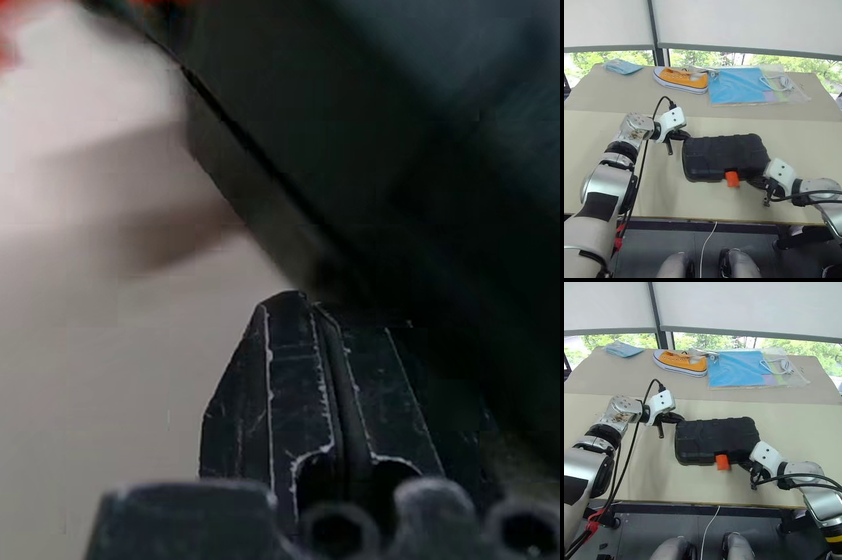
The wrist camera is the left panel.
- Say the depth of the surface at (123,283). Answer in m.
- 0.101m.
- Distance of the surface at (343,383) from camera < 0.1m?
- Yep.
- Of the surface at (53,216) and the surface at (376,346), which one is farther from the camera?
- The surface at (53,216).
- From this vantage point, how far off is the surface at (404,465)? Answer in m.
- 0.060m.
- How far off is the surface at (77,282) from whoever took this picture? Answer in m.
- 0.100m.
